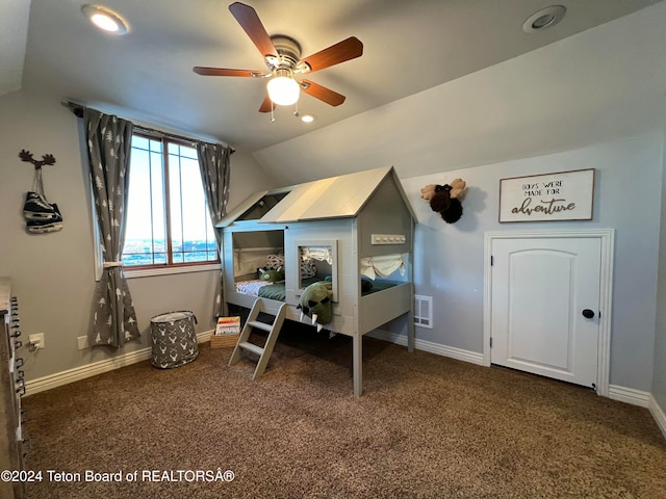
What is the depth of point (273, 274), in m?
3.392
